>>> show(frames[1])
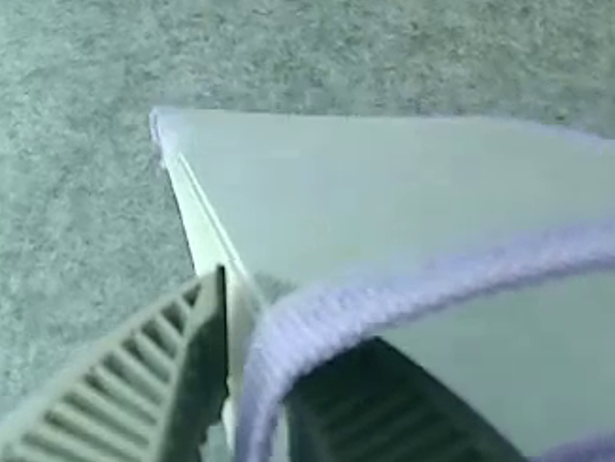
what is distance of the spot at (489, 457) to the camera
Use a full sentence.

By my estimate, the spot at (489, 457) is 94 mm from the camera.

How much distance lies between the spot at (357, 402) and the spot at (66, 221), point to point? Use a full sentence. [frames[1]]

The Euclidean distance from the spot at (357, 402) to the spot at (66, 221) measures 217 mm.

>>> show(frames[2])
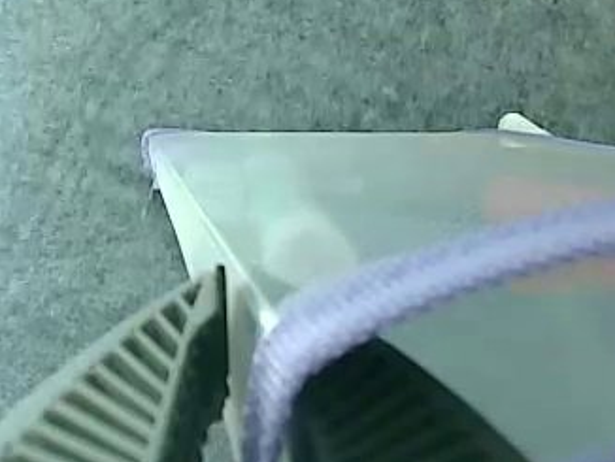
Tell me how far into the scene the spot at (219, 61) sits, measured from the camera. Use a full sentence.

Looking through the camera, the spot at (219, 61) is about 304 mm away.

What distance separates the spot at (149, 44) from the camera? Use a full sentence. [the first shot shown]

Looking through the camera, the spot at (149, 44) is about 336 mm away.

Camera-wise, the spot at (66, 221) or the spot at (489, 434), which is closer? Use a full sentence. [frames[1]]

The spot at (66, 221) and the spot at (489, 434) differ in depth, and the closer of them is the spot at (489, 434).

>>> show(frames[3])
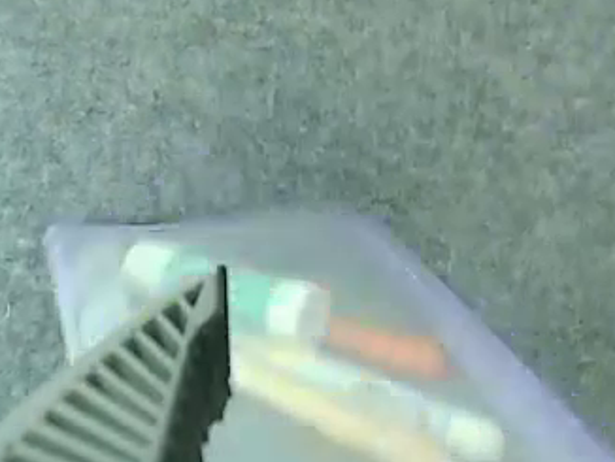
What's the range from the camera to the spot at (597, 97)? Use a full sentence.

The distance from the camera to the spot at (597, 97) is 449 mm.

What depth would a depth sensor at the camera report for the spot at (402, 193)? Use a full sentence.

The estimated depth of the spot at (402, 193) from the camera is 399 mm.

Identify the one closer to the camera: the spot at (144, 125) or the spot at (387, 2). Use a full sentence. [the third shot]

Measured from the camera, the closer of the spot at (144, 125) and the spot at (387, 2) is the spot at (144, 125).

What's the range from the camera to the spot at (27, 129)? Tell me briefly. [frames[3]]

The spot at (27, 129) sits 353 mm from the camera.

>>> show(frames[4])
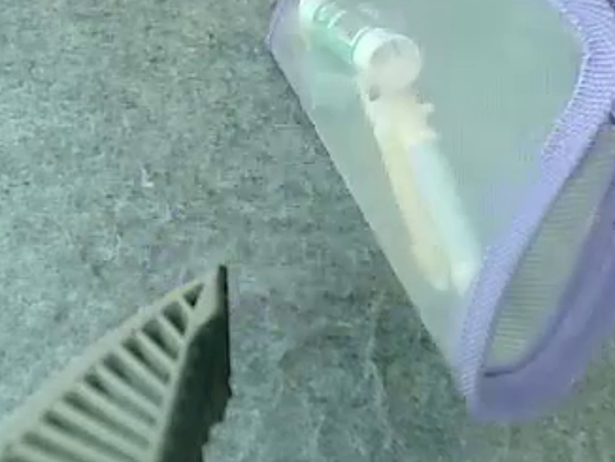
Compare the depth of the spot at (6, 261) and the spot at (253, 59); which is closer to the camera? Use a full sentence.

Of the spot at (6, 261) and the spot at (253, 59), the shallower in depth is the spot at (6, 261).

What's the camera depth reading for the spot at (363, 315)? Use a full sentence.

The distance from the camera to the spot at (363, 315) comes out to 336 mm.

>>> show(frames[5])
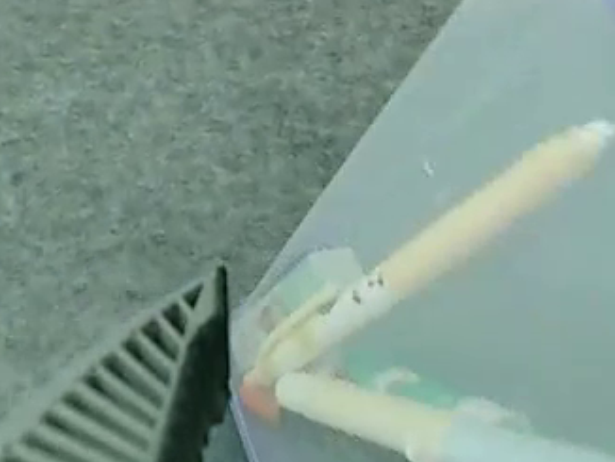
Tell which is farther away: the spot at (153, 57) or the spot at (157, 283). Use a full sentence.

From the camera's viewpoint, the farther of the spot at (153, 57) and the spot at (157, 283) is the spot at (153, 57).

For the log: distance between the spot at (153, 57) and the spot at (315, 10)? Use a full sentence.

The direct distance between the spot at (153, 57) and the spot at (315, 10) works out to 89 mm.

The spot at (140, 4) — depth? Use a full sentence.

The distance from the camera to the spot at (140, 4) is 386 mm.

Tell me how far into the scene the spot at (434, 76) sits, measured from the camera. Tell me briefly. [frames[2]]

The camera depth at the spot at (434, 76) is 323 mm.

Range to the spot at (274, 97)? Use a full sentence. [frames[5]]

The photo places the spot at (274, 97) at a depth of 372 mm.

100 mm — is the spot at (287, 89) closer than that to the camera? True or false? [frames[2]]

False.

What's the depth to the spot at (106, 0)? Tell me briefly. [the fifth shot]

The spot at (106, 0) is at a depth of 382 mm.

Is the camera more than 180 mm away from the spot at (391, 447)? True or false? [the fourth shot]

True.

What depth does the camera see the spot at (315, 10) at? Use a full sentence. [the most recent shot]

The distance from the camera to the spot at (315, 10) comes out to 410 mm.

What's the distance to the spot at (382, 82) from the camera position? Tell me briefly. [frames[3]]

The spot at (382, 82) sits 412 mm from the camera.

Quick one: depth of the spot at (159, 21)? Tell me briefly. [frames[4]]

The depth of the spot at (159, 21) is 389 mm.

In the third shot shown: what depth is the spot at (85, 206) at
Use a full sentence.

Along the camera's viewing axis, the spot at (85, 206) is 352 mm out.

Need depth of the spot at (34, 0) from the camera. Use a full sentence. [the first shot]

The z-distance from the camera to the spot at (34, 0) is 340 mm.

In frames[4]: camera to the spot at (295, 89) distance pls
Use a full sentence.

From the lens, the spot at (295, 89) is about 374 mm away.

